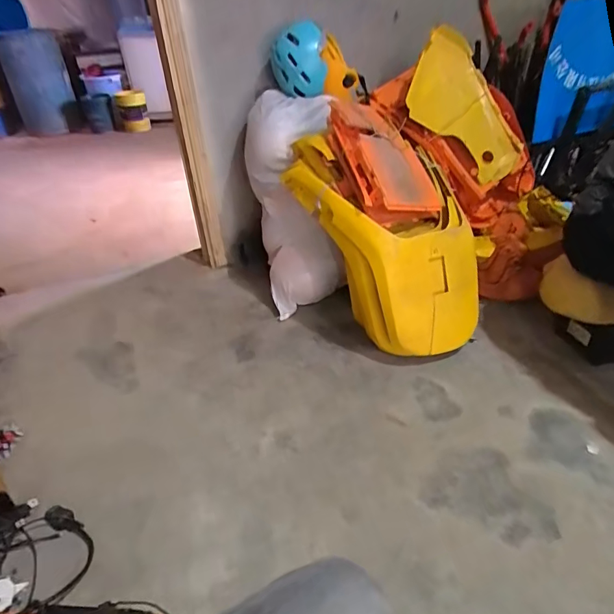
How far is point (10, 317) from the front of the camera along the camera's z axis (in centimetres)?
172.3

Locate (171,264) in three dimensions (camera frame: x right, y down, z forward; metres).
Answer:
(-0.599, -0.188, 2.007)

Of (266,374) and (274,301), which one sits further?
(274,301)

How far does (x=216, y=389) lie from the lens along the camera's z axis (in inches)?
51.62

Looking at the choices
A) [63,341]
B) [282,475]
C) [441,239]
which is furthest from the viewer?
[63,341]

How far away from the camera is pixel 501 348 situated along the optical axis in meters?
1.337

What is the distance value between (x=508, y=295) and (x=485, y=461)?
2.245 feet

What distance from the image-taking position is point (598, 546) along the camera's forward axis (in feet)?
2.829

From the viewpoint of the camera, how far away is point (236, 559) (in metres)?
0.866

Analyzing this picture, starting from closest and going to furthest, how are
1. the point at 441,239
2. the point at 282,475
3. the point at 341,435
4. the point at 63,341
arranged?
the point at 282,475
the point at 341,435
the point at 441,239
the point at 63,341

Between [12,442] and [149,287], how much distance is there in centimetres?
85.3

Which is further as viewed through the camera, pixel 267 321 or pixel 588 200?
pixel 267 321

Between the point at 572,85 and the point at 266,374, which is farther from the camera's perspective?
the point at 572,85

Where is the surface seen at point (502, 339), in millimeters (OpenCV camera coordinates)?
(587, 96, 1362)

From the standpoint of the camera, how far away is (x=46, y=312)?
177.6 cm

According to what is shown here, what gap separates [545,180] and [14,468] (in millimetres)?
2138

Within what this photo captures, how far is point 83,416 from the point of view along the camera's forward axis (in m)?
1.266

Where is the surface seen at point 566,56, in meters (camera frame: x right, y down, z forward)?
(0.997, -0.960, 1.740)

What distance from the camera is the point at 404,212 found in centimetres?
127.6

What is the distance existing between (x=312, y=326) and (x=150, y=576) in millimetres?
876

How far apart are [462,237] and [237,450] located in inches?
32.65

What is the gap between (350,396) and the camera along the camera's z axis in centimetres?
119.5

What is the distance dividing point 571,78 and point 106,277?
85.93 inches
